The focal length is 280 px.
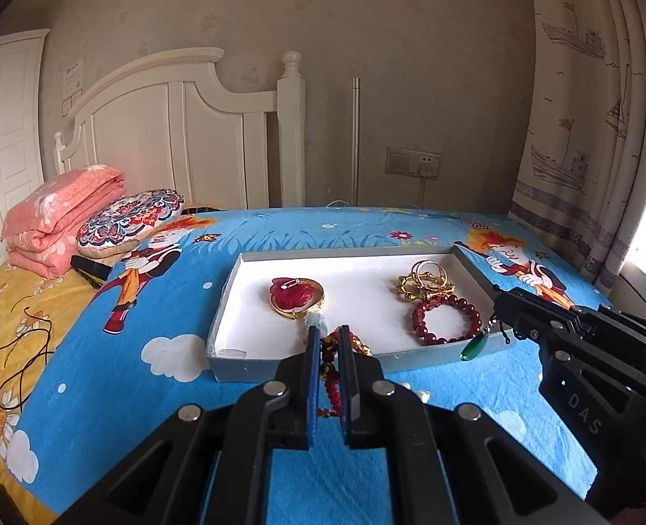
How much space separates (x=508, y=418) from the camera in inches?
6.45

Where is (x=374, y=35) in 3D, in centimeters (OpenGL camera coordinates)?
(15.6, 71.6, -64.0)

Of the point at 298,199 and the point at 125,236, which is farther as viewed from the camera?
the point at 298,199

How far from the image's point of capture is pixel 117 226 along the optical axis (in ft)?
1.907

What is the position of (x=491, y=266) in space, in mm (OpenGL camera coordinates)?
(263, -6, -376)

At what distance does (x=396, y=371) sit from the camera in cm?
21.9

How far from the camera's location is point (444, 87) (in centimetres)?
68.3

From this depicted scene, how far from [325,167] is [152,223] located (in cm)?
56.3

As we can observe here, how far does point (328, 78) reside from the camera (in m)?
0.738

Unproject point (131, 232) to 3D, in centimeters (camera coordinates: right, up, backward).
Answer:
(-49.1, 8.0, -58.3)

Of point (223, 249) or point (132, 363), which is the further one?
point (223, 249)

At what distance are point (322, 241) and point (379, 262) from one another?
4.74 inches

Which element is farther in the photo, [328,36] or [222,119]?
[222,119]

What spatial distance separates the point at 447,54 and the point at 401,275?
0.793m

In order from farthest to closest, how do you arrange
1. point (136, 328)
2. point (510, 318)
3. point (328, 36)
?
1. point (328, 36)
2. point (136, 328)
3. point (510, 318)

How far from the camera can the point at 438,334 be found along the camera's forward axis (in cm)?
25.5

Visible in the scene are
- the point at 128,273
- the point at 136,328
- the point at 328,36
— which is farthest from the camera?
the point at 328,36

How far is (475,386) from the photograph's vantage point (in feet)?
0.650

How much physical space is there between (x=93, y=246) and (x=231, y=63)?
2.420 ft

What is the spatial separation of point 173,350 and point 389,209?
48.4 centimetres

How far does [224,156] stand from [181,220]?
45.8 cm

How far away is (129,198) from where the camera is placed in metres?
0.754

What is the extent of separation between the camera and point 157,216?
634mm
